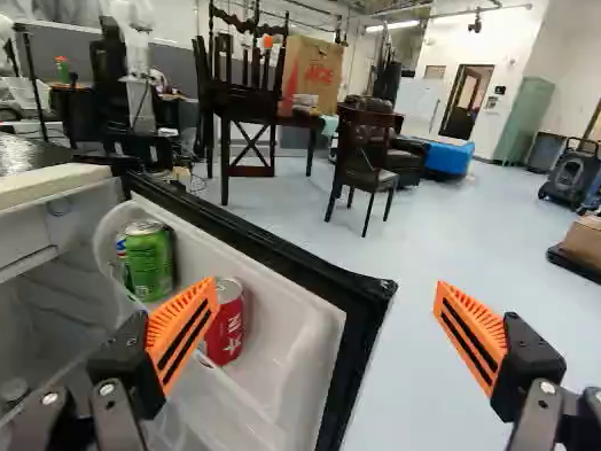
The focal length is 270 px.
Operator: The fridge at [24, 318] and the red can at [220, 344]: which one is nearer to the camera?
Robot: The red can is closest.
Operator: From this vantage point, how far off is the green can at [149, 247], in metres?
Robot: Approximately 0.38 metres.
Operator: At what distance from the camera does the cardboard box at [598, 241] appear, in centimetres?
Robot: Around 220 centimetres.
